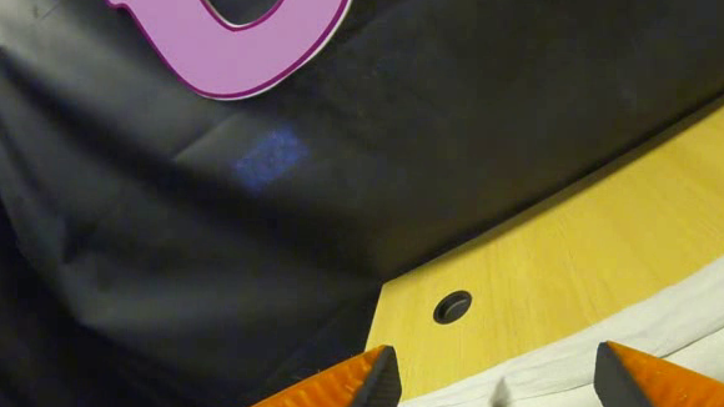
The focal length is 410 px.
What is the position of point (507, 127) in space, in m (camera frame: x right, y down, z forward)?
(0.163, -0.098, 0.426)

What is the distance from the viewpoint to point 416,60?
0.391m

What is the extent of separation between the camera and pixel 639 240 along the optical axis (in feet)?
1.065

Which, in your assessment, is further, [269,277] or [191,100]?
[269,277]

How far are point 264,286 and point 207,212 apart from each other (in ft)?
0.476

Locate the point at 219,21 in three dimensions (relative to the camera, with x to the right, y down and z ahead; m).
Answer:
(-0.174, -0.212, 0.382)

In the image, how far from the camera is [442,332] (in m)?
0.441

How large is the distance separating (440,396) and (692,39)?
555mm

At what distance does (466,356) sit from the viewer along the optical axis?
0.379 metres

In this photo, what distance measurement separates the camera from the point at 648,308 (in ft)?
0.831

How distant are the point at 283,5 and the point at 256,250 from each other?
349mm

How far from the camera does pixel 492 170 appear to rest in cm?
46.1

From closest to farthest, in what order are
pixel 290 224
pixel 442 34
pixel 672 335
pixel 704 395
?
pixel 704 395 → pixel 672 335 → pixel 442 34 → pixel 290 224

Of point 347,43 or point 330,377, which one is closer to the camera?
point 330,377

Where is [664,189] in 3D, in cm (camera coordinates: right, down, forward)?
(32.9, -1.3, 34.8)

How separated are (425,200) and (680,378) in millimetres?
414

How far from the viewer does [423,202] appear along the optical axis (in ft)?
1.620

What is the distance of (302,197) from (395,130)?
0.498 feet

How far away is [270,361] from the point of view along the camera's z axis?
634 mm

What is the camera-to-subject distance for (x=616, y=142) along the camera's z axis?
0.424 meters

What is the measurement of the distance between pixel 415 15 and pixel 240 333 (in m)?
0.570

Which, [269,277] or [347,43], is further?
[269,277]

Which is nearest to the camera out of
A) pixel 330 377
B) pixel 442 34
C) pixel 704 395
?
pixel 704 395
